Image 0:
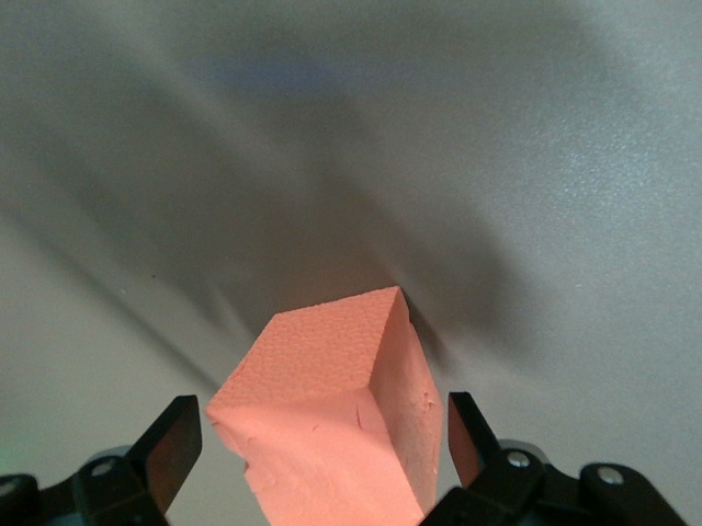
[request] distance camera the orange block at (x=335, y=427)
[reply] approx. 125 mm
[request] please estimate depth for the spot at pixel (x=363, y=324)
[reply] approx. 151 mm
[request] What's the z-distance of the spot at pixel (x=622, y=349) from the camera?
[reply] approx. 158 mm
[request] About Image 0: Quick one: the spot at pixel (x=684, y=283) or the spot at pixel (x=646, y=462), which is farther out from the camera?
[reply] the spot at pixel (x=646, y=462)
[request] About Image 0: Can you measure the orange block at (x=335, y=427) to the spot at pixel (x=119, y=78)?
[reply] approx. 152 mm
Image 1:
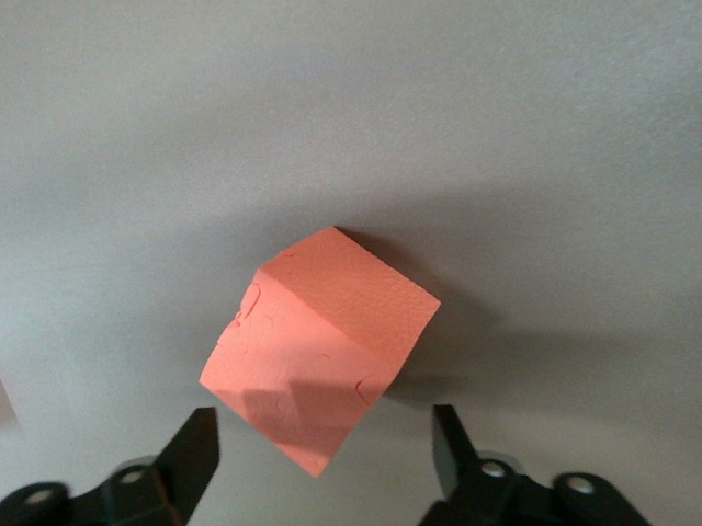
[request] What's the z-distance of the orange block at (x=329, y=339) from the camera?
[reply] approx. 141 mm
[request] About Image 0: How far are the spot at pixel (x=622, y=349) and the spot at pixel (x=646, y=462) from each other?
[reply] approx. 57 mm
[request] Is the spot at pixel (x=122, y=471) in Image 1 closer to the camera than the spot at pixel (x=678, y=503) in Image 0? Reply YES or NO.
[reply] YES
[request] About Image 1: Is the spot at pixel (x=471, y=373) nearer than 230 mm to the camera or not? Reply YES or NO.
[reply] YES
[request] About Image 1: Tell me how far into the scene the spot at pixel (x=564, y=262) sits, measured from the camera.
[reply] approx. 160 mm
